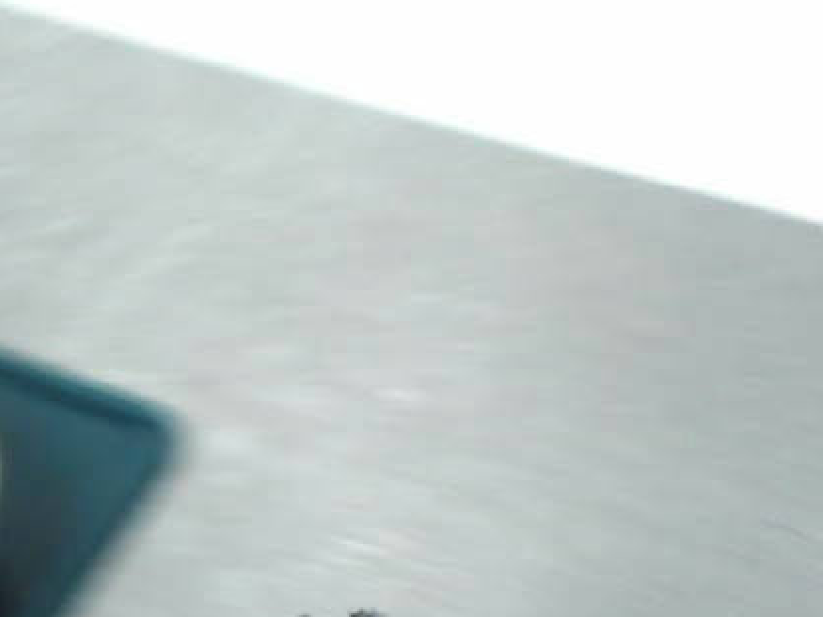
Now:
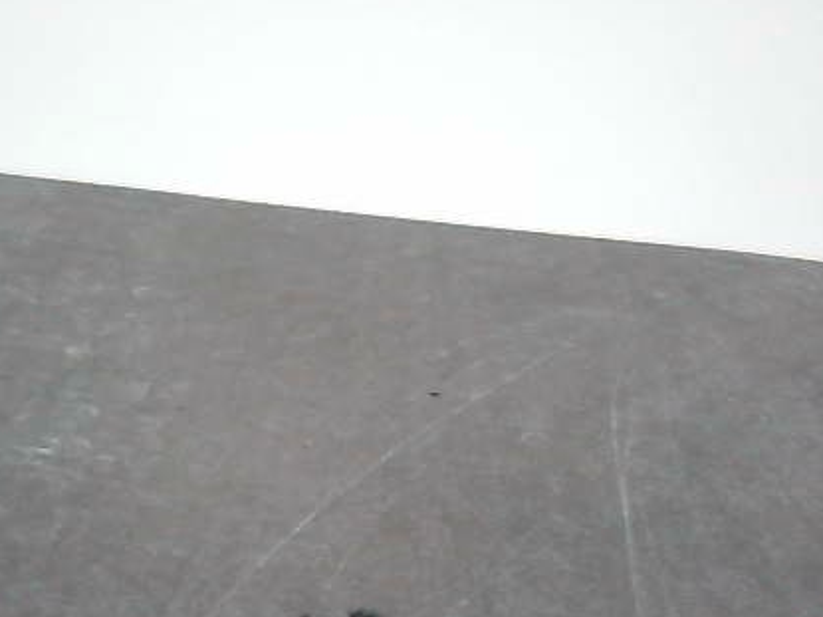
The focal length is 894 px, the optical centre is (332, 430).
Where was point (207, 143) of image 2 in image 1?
[576, 94]
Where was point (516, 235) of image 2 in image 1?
out of view
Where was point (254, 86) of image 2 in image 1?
[652, 37]
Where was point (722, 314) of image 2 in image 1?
out of view
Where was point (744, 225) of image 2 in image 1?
out of view
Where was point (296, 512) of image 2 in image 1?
out of view
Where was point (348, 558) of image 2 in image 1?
out of view
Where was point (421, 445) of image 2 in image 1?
[779, 613]
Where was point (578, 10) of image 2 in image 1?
out of view
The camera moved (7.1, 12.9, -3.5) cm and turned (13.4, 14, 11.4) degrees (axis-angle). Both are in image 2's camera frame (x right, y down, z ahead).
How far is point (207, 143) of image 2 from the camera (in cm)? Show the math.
In image 1: (576, 94)
Lens distortion: small
Corrected for the turn = (576, 94) rotated by (-13.4, -14, -11.4) degrees = (300, 306)
Shift in y = 306 - 143 = 163 px
Pixels from centre = 306 - 430 = -124 px
Depth = (focal length × move down - pixels from centre × move ahead) / shift = (894 × 12.9 - (-124) × (-3.5)) / 163 = (11532.6 - 434) / 163 = 11098.6 / 163 = 68.1 cm
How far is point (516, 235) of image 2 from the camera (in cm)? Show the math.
In image 1: out of view, so can't triangulate
Estimated depth ≈ 71.4 cm
